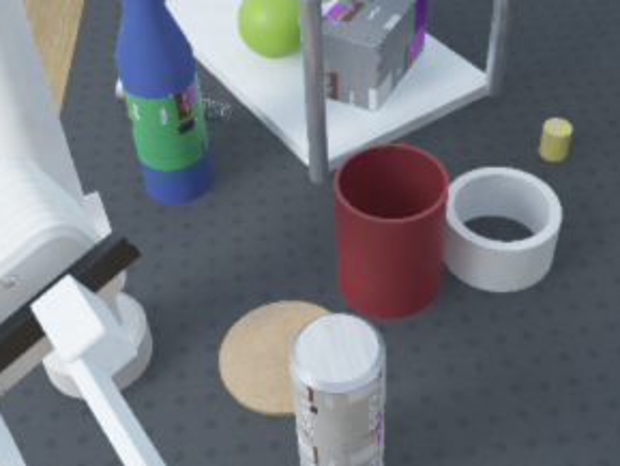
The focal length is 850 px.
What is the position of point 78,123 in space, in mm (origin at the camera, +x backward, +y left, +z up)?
(-832, 224, 106)

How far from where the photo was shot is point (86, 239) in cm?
29.2

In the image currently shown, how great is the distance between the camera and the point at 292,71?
0.853 m

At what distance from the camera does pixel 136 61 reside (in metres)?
0.644

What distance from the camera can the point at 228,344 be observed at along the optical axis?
2.089 ft

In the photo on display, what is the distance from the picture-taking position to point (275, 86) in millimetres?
836

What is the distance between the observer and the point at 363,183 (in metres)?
0.649

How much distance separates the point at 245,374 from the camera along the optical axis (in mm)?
618

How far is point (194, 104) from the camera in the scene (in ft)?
2.260

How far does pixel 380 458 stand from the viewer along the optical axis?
0.536 meters

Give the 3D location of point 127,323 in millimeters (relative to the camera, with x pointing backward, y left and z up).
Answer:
(-616, 128, -63)

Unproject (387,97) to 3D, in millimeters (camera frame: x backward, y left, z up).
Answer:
(-814, -75, 131)
